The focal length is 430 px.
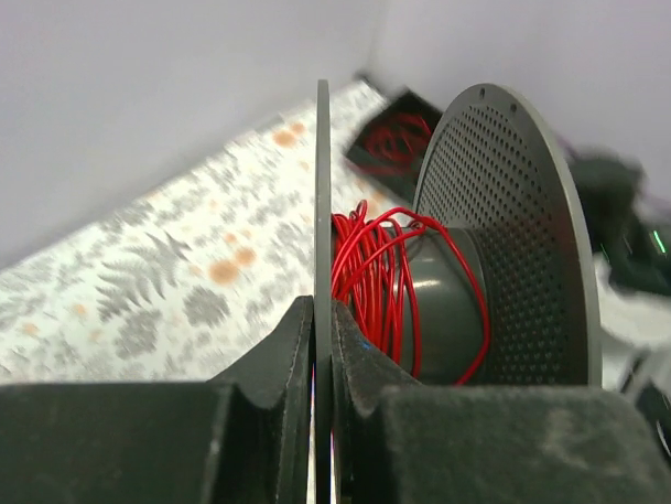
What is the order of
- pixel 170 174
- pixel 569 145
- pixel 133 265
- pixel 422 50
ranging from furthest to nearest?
pixel 422 50 → pixel 569 145 → pixel 170 174 → pixel 133 265

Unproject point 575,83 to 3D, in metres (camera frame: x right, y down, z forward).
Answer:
(0.378, -0.265, 0.683)

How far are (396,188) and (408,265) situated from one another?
592 mm

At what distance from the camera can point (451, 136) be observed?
0.647 ft

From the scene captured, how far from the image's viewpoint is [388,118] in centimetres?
79.7

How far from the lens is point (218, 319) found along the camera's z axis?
1.921ft

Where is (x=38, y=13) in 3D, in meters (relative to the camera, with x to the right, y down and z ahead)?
(-0.284, -0.227, 0.402)

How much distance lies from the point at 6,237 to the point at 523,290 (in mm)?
635

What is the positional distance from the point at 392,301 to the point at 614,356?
693 millimetres

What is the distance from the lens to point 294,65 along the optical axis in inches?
29.61

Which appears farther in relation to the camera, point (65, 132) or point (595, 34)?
point (595, 34)

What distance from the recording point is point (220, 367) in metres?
0.552

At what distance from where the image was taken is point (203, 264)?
2.044 feet

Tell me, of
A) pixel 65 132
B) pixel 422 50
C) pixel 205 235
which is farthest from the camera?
pixel 422 50

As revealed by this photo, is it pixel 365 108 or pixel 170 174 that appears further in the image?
pixel 365 108

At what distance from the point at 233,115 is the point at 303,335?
0.682 metres

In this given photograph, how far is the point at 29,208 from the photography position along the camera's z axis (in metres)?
0.540

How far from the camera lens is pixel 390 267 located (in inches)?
6.12

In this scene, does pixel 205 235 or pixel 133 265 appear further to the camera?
pixel 205 235

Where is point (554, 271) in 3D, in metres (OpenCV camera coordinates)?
(0.059, 0.005, 0.117)

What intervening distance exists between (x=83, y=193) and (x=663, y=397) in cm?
91.1

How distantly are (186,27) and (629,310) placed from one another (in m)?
0.744

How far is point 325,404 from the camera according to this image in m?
0.097
